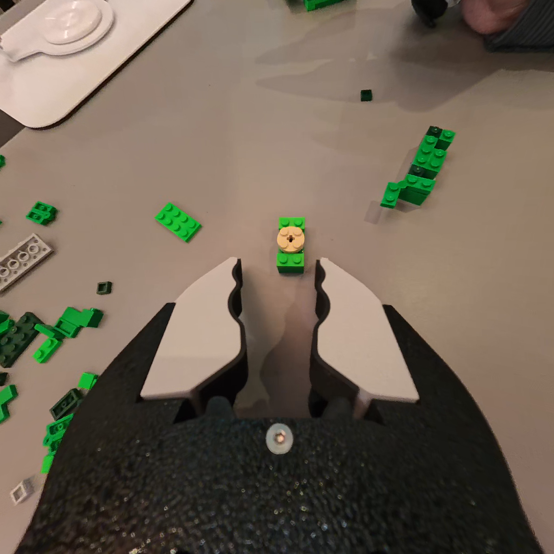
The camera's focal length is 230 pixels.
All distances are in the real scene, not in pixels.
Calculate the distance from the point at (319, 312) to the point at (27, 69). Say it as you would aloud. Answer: thirty-seven centimetres
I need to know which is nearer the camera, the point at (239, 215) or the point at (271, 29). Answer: the point at (239, 215)
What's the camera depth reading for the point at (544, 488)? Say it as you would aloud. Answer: ten centimetres
